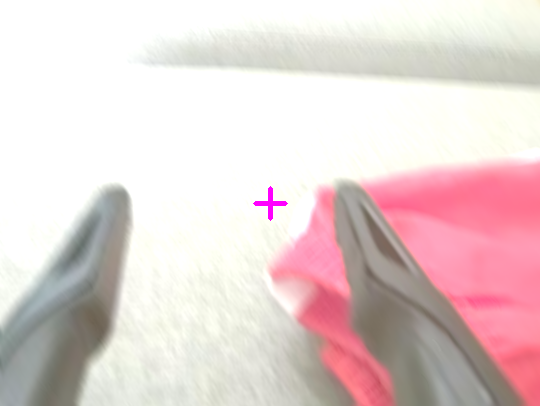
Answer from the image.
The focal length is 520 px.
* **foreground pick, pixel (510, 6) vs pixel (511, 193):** Pixel (511, 193)
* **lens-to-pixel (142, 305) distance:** 18.4 cm
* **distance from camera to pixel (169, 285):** 19.2 cm
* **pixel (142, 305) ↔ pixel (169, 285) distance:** 1.3 cm
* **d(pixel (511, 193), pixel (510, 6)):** 50.6 cm
